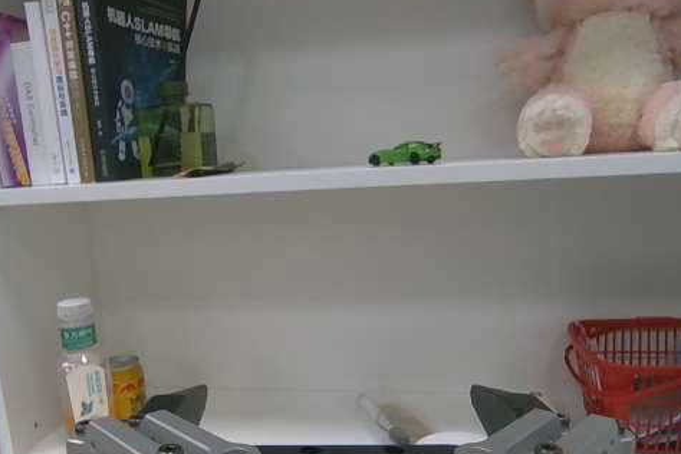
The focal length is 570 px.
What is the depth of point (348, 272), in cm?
83.2
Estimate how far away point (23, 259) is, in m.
0.743
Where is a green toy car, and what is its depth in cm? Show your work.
Position in the image: (407, 153)
Opposite edges: (369, 155), (441, 151)
Size in the image = sqrt((441 - 369)^2 + (155 - 151)^2) = 72 px
Actual size: about 7.9 cm
Depth = focal length * actual size / size in the image = 570 * 7.9 / 72 = 62.5 cm
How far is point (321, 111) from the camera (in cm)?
79.1
